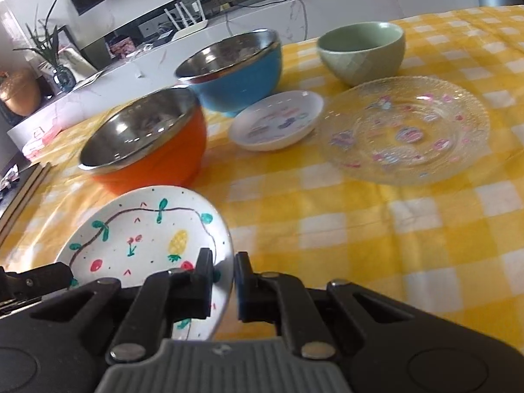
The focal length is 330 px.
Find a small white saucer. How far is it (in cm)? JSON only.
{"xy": [280, 120], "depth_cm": 30.8}
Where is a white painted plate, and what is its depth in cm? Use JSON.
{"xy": [148, 230], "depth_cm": 18.9}
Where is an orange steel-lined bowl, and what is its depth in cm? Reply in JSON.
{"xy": [154, 141], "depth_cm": 23.3}
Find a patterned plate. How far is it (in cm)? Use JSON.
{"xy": [400, 129], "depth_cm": 23.2}
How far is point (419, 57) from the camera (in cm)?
30.4
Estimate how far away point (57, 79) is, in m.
1.74
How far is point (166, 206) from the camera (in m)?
0.19
